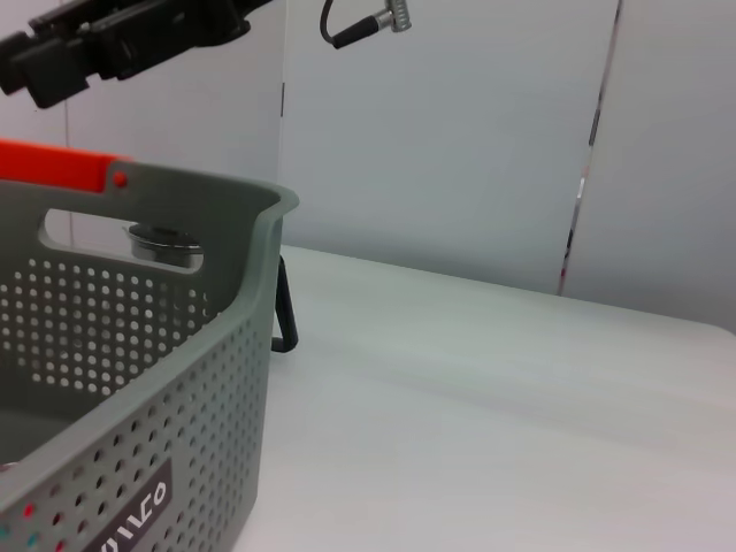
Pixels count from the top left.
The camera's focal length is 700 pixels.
which one is more distant the surface at column 292, row 99 or the surface at column 40, row 207

The surface at column 292, row 99

What is the depth value of the surface at column 51, row 147? Answer in mm. Roughly is fine.

427 mm

closer to camera: the surface at column 92, row 124 or the surface at column 481, row 395?

The surface at column 481, row 395

Depth estimate for the surface at column 300, row 125, please. Answer in mm. Roughly is fine.

912 mm

Tell me how far into the scene the surface at column 420, row 340 sits, measured from the camera. Answer in mm. Roughly is fine.

673 mm

Give the 3D distance separating the surface at column 300, row 125 and the surface at column 92, row 124. Answer in mm. Roughly is fine.

264 mm

